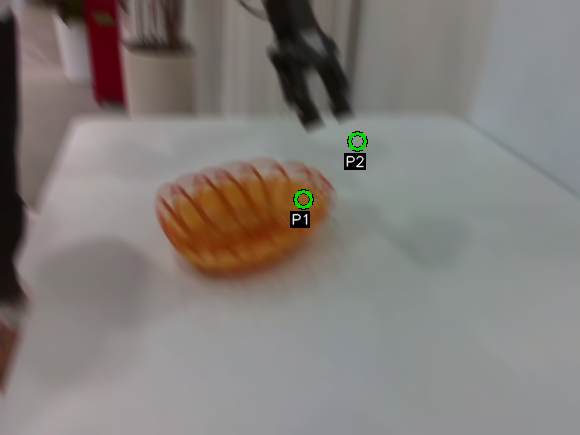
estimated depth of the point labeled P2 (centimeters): 76.0
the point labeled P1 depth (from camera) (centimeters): 51.8
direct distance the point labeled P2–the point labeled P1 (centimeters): 27.0
